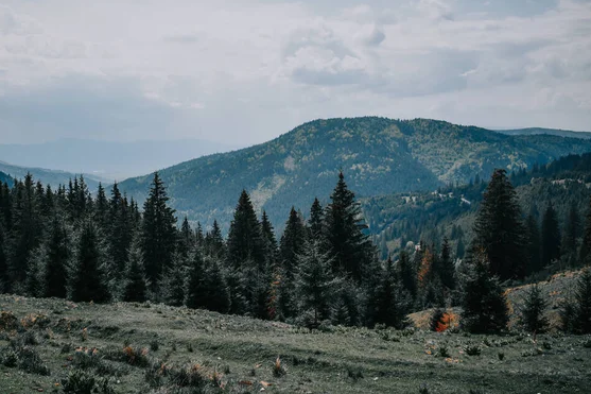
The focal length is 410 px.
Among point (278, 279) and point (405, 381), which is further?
point (278, 279)

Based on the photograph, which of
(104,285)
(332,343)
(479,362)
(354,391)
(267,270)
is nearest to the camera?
(354,391)

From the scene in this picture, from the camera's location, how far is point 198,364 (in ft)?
44.6

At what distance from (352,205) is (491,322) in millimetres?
21684

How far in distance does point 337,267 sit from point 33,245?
167ft

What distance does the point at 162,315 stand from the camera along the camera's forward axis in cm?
2494

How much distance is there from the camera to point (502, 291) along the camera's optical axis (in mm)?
26113

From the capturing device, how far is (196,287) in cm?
3531

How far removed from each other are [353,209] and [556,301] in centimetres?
1975

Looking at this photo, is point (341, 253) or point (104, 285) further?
point (341, 253)

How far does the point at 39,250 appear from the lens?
1775 inches

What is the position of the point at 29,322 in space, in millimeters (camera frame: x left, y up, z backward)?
(13037, -6137, -19644)

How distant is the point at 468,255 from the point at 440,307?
7.01m

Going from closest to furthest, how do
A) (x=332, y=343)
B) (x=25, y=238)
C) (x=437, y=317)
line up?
(x=332, y=343), (x=437, y=317), (x=25, y=238)

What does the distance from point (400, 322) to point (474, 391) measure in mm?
19751

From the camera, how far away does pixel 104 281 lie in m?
31.7

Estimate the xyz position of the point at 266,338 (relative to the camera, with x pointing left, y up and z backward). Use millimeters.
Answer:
(1426, -7008, -20115)

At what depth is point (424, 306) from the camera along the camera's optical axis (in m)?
65.2

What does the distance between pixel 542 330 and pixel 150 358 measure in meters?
23.1

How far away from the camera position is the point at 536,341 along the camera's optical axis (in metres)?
19.3

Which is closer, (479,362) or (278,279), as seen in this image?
(479,362)

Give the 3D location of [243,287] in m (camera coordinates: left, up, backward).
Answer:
(5.56, -9.64, -43.19)

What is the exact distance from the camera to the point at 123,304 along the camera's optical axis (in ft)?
94.7
